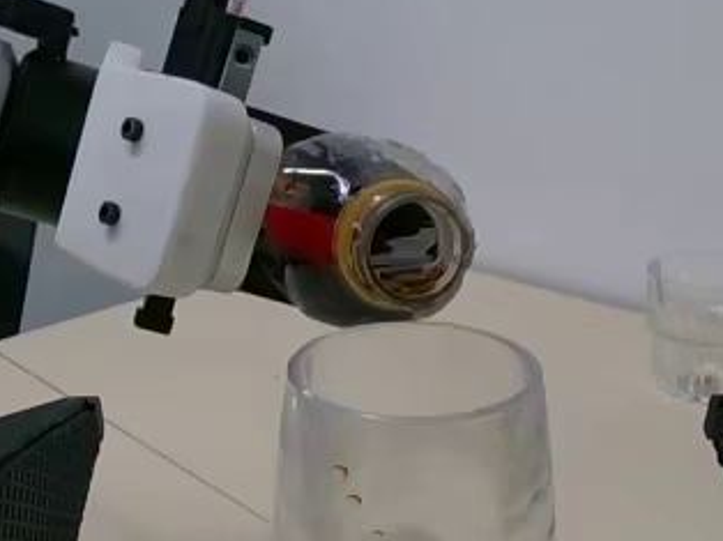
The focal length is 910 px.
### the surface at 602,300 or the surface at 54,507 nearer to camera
the surface at 54,507

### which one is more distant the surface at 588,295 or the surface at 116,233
the surface at 588,295

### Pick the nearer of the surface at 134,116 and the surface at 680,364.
the surface at 134,116

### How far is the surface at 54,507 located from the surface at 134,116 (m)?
roughly 0.134 metres

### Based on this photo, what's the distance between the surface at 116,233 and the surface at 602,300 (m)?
roughly 0.582 metres

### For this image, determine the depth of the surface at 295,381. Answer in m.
roughly 0.204 metres

